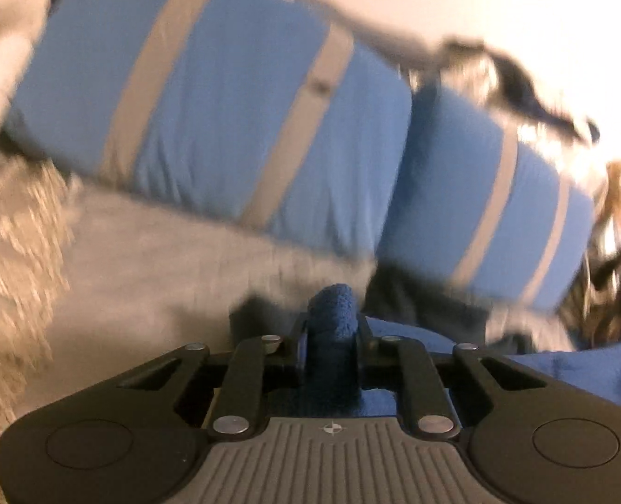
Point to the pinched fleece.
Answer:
(331, 309)

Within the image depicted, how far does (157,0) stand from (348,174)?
0.349 metres

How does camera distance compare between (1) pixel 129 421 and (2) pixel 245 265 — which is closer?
(1) pixel 129 421

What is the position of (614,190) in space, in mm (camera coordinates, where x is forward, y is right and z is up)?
(791, 988, 196)

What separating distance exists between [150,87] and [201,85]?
2.43 inches

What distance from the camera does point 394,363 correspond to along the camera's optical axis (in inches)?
3.53

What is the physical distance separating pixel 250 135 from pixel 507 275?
56.6 cm

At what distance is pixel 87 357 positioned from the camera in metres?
0.223

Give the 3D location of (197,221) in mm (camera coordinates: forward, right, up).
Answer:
(442, -149, 40)

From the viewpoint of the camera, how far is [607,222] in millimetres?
710

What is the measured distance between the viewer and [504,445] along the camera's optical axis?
0.050 m

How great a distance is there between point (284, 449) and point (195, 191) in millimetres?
404

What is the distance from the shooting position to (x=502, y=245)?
0.598 metres

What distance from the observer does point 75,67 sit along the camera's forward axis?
28.5 cm

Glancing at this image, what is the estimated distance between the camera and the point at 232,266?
412mm

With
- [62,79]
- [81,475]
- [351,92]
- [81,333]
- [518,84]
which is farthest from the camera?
[518,84]

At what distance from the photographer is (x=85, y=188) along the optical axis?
365mm

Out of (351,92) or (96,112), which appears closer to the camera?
(96,112)
